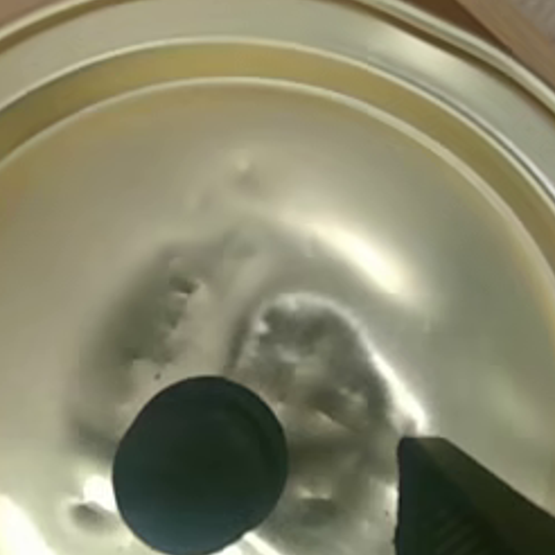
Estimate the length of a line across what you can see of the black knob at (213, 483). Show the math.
Actual size ≈ 2.5 cm
Opposite edges: (140, 410), (256, 526)
Size in the image = √((256 - 140)² + (526 - 410)²) = 164 px
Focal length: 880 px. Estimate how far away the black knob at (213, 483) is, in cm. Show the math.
Depth = focal length · actual size / size in the image = 880 · 2.5 / 164 = 13.4 cm
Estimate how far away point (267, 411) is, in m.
0.151
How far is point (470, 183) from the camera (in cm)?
15.9
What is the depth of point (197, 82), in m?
0.166
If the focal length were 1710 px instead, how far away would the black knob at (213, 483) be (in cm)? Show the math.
Depth = focal length · actual size / size in the image = 1710 · 2.5 / 164 = 26.1 cm
